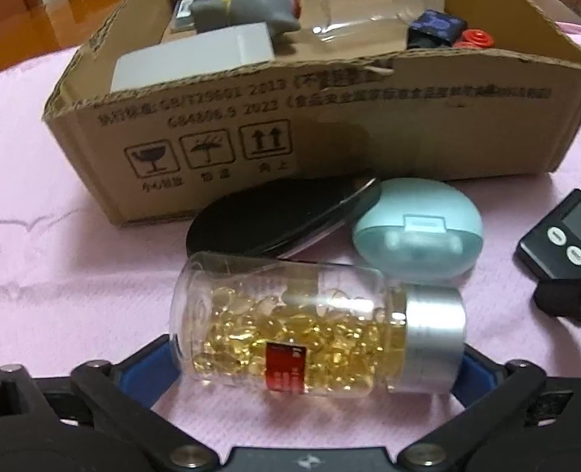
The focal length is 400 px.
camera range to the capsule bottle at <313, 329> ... 4.4 inches.
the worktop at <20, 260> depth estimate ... 7.2 inches.
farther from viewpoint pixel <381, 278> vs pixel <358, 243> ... Pixel <358, 243>.
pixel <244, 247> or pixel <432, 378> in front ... Pixel <432, 378>.
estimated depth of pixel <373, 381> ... 4.5 inches.
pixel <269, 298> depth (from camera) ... 4.6 inches.
